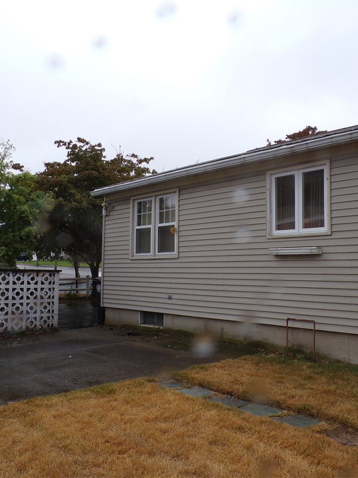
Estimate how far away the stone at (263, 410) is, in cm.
420.1
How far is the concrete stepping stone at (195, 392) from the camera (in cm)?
480.7
